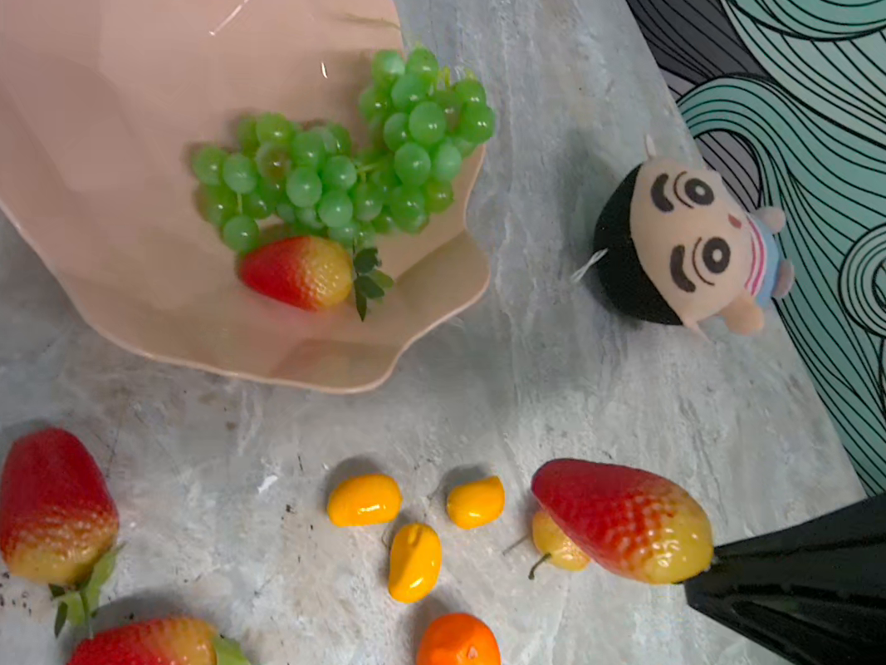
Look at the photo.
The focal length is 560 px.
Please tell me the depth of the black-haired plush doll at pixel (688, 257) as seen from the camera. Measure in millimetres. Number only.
374

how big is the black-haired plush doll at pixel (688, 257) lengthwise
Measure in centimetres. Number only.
14.0

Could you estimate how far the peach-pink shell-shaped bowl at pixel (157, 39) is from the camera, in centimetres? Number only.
29.8

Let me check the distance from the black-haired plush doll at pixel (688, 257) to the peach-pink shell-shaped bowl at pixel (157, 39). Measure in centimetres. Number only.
34.2

